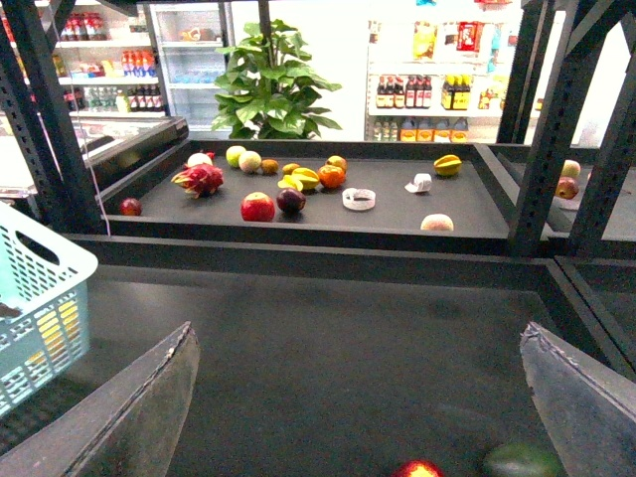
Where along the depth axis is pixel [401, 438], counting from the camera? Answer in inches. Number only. 22.0
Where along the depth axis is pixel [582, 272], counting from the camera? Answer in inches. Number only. 31.7
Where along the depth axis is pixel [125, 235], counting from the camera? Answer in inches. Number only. 39.2
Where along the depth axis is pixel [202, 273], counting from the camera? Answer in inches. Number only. 35.7
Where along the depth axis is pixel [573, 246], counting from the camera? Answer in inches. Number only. 32.7
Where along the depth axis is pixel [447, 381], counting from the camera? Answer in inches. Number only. 25.2
